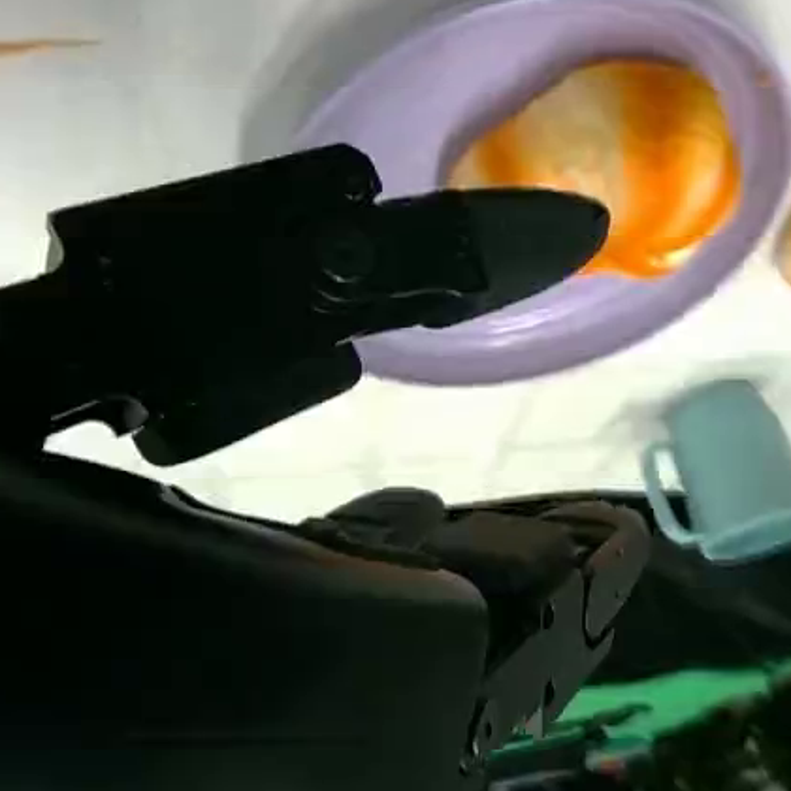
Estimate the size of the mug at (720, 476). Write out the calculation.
True size ≈ 11.4 cm
Edge pixels: (682, 398), (760, 555)
Size in pixels = √((760 - 682)² + (555 - 398)²) = 175 px
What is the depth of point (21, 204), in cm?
23.4
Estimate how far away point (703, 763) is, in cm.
394.0
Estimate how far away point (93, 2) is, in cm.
18.7
